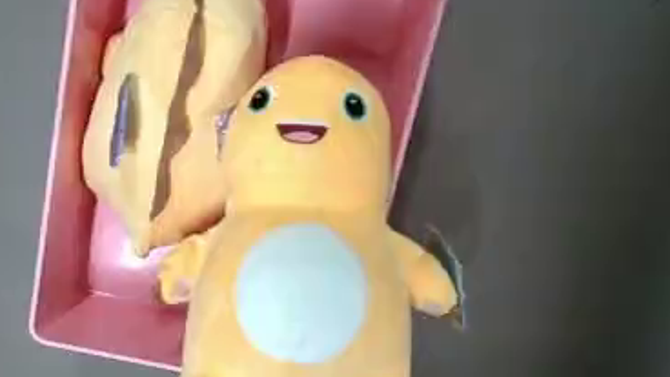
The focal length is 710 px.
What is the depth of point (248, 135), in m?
0.44
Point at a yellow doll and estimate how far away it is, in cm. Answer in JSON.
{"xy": [303, 286], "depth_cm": 40.8}
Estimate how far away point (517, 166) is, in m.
0.58
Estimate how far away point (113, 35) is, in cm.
53.7
